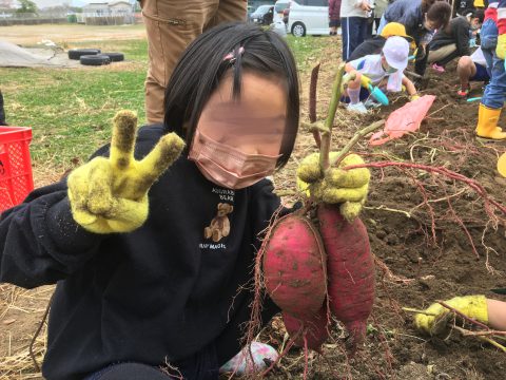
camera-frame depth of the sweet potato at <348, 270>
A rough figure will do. That's 1.04 meters.
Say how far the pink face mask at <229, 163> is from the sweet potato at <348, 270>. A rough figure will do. Close to 0.22 meters.
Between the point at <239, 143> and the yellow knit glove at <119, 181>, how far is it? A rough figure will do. Around 0.18 meters.
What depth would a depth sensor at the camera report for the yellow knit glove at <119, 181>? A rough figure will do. Somewhere near 0.94 meters.
